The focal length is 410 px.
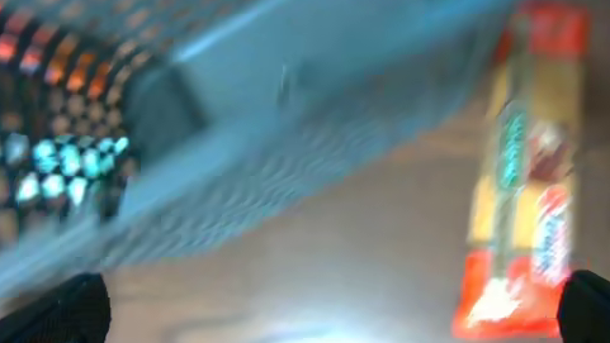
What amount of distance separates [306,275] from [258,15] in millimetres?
270

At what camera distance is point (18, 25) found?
1.196ft

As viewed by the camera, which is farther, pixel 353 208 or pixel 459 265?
pixel 353 208

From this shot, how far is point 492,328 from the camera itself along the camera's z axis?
13.53 inches

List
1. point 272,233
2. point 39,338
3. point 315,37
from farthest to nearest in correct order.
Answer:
point 272,233 → point 315,37 → point 39,338

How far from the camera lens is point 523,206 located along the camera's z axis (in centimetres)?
34.3

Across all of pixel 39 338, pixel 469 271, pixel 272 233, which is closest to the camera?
pixel 39 338

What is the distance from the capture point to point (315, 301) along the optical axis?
0.420 meters

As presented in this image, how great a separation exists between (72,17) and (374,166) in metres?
0.318

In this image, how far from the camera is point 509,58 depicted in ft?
1.225

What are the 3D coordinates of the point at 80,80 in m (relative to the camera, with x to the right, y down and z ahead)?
(-0.218, -0.090, 0.418)

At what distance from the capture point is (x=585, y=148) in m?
0.365

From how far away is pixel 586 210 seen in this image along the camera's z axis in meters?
0.355

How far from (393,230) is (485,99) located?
16.4 cm

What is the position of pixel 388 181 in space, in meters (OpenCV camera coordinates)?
(0.087, 0.010, 0.419)

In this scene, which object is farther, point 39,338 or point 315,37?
point 315,37

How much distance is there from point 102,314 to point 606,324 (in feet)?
0.356

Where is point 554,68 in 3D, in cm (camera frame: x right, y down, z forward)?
(23.0, -9.4, 35.5)

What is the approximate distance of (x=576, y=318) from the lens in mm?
86

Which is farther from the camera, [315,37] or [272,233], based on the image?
[272,233]

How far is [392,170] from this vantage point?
420mm

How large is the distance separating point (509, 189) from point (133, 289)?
1.369 ft
